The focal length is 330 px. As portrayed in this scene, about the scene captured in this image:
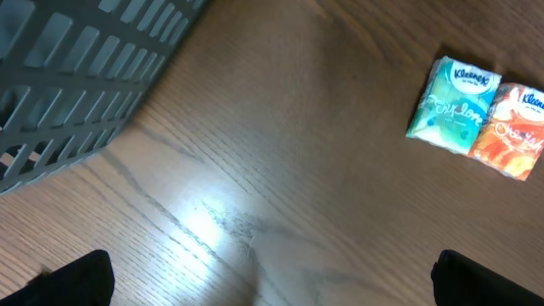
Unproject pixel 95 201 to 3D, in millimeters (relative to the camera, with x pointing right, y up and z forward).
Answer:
(-184, -51, 342)

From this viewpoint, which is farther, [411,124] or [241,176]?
[241,176]

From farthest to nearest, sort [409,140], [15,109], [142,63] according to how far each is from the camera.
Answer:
[409,140] > [142,63] > [15,109]

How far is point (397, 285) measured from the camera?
33.3 cm

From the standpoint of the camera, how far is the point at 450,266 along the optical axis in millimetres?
87

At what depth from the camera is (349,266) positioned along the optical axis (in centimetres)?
33.4

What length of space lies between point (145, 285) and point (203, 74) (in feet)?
0.746

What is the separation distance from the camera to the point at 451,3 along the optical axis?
30.4 cm

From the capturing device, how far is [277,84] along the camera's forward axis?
12.59 inches

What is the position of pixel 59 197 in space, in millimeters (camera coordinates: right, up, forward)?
(-223, -47, 344)

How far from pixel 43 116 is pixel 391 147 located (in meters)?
0.279

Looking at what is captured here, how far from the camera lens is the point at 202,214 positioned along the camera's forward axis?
1.104ft

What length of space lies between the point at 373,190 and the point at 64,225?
0.321m

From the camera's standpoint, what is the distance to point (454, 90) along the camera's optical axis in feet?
0.930

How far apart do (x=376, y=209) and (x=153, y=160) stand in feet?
0.746

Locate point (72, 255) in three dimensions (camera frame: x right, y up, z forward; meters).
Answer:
(-0.212, -0.109, 0.349)

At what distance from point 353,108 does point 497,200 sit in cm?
16.6

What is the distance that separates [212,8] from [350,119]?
0.557 feet

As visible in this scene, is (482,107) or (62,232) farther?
(62,232)

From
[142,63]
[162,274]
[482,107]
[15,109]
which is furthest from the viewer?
[162,274]

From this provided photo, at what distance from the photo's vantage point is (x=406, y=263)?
33.0 centimetres

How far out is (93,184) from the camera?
34.0 cm

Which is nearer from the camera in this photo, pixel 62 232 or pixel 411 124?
pixel 411 124
